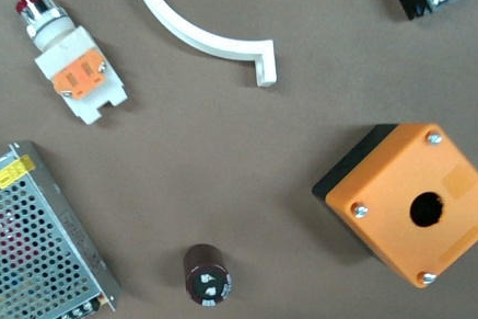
Does the capacitor at pixel (207, 278) measure wider than 1.3 centimeters across?
Answer: Yes
Tell me how far into the scene the capacitor at pixel (207, 278) sits, measured from the camera. Round it. Reply in plain English.
Answer: The capacitor at pixel (207, 278) has a depth from the camera of 28 centimeters.
What's the distance from my viewpoint to the orange box at pixel (404, 189)? Round it. Reply in plain English.
Answer: The orange box at pixel (404, 189) is at a depth of 25 centimeters.
